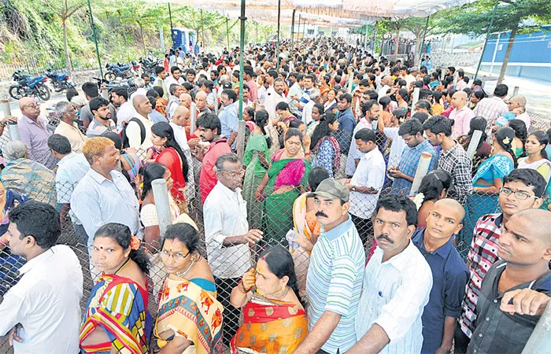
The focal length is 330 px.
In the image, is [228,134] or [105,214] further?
[228,134]

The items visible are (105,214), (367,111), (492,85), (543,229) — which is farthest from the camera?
(492,85)

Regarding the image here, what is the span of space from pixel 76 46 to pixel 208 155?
18642 millimetres

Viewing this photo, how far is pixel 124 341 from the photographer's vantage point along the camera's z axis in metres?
1.85

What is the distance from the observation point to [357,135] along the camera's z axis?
11.4 ft

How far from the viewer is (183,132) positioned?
14.2ft

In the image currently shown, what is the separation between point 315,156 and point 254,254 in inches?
67.6

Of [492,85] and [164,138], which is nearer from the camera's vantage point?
[164,138]

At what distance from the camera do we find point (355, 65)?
14172 millimetres

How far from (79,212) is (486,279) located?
2.91 meters

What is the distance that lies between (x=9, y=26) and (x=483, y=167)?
767 inches

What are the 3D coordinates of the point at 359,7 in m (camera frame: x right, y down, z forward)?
(1.75, -3.53, 6.96)

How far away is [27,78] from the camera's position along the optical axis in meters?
11.6

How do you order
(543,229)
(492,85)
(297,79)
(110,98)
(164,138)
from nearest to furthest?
1. (543,229)
2. (164,138)
3. (110,98)
4. (297,79)
5. (492,85)

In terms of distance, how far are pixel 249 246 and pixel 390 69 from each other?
10.8 meters

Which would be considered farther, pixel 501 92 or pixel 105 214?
pixel 501 92

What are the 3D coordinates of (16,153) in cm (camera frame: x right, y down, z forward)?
(-267, -24, 344)

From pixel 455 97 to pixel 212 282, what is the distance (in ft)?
17.9

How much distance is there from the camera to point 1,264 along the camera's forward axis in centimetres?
267

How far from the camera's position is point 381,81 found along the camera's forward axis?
361 inches

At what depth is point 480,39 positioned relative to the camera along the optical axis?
97.8ft

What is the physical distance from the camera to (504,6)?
11688 mm

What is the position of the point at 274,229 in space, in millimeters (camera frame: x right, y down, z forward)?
(-12, 533, 3406)
